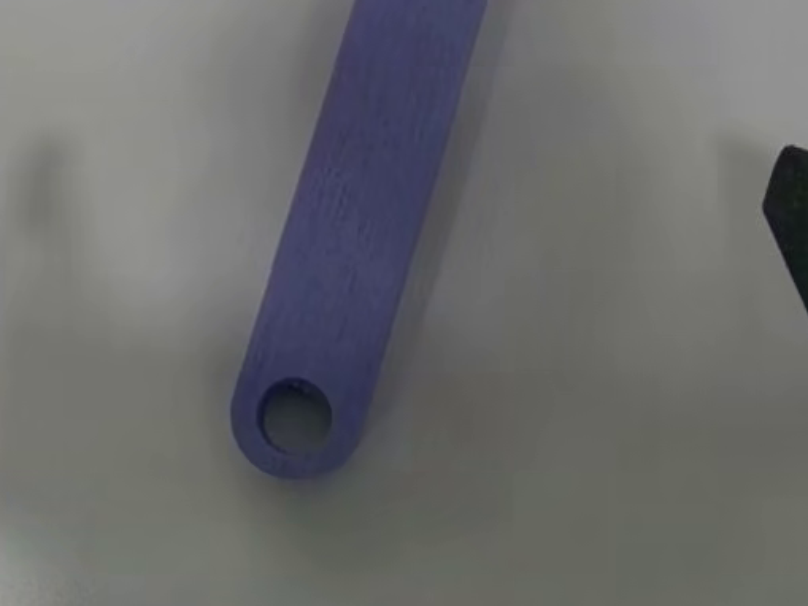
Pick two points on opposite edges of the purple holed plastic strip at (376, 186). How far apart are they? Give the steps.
Physical span: about 1.8 cm
Endpoints: (304, 165), (427, 202)
Apparent span = sqrt((427 - 304)^2 + (202 - 165)^2) = 128 px
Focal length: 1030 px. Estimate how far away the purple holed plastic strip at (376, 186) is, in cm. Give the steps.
Distance = focal length * physical span / apparent span = 1030 * 1.8 / 128 = 14.5 cm
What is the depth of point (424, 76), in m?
0.146
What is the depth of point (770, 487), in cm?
13.5
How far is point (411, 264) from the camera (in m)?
0.147
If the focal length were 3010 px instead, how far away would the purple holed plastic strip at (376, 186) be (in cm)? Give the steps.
Distance = focal length * physical span / apparent span = 3010 * 1.8 / 128 = 42.3 cm
